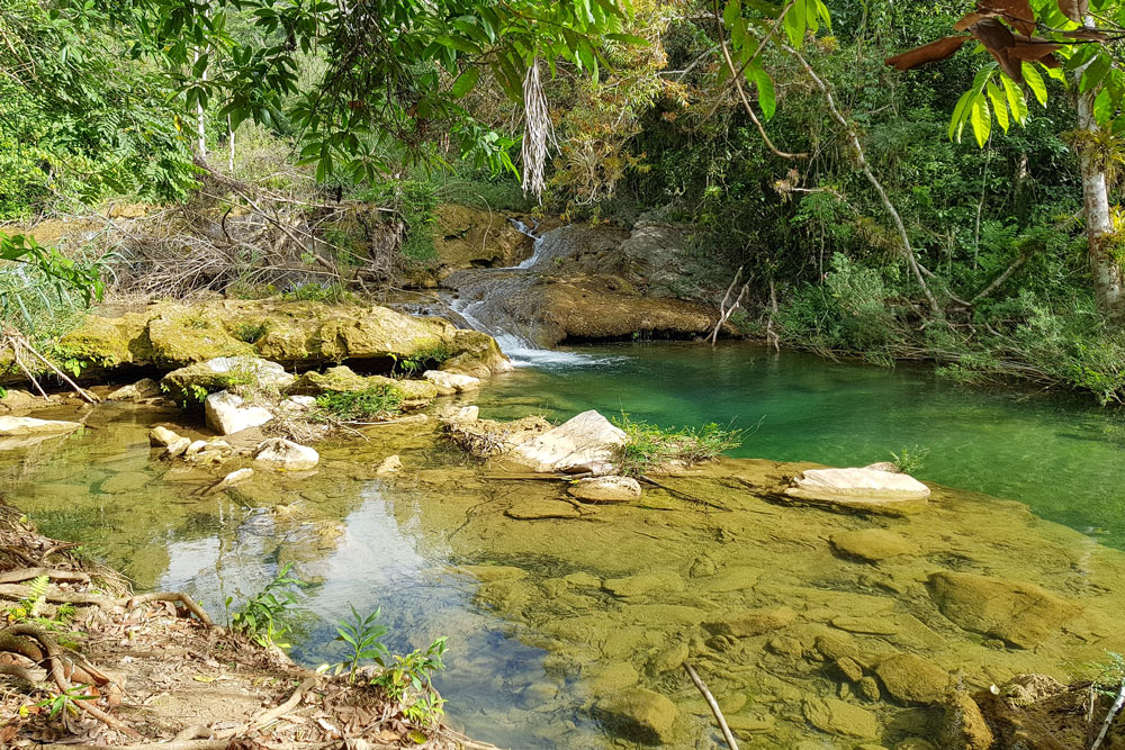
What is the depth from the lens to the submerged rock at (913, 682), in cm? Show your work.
Edge pixels: (877, 664), (945, 695)
Physical size parallel to the image plane: about 33.2 cm
Apparent size = sqrt((945 - 877)^2 + (695 - 664)^2) = 75 px
Focal length: about 680 px
Depth = focal length * physical size / apparent size = 680 * 33.2 / 75 = 301.0 cm
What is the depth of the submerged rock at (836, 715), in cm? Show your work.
Edge pixels: (802, 709), (879, 725)
Physical size parallel to the image plane: about 32.3 cm
Apparent size = sqrt((879 - 802)^2 + (725 - 709)^2) = 79 px
Depth = focal length * physical size / apparent size = 680 * 32.3 / 79 = 278.0 cm
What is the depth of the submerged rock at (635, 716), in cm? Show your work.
Edge pixels: (594, 704), (673, 726)
Physical size parallel to the image plane: about 34.2 cm
Apparent size = sqrt((673 - 594)^2 + (726 - 704)^2) = 82 px
Depth = focal length * physical size / apparent size = 680 * 34.2 / 82 = 283.6 cm
